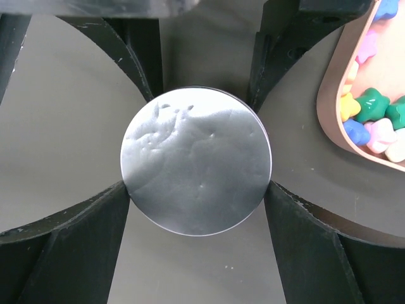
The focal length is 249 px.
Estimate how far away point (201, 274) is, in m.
0.219
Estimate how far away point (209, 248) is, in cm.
21.5
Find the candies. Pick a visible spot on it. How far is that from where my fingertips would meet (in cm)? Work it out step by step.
Where the fingertips would meet: at (196, 187), depth: about 14.9 cm
Candies: at (380, 134), depth: about 16.6 cm
Ahead = object depth - fingertip depth = 16.6 - 14.9 = 1.7 cm
Right of the fingertips: about 12.4 cm
Down from the fingertips: about -3.3 cm
Straight-line distance = sqrt(ahead^2 + right^2 + down^2) = sqrt(1.7^2 + 12.4^2 + (-3.3)^2) = 12.9 cm
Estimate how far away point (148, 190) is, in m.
0.137
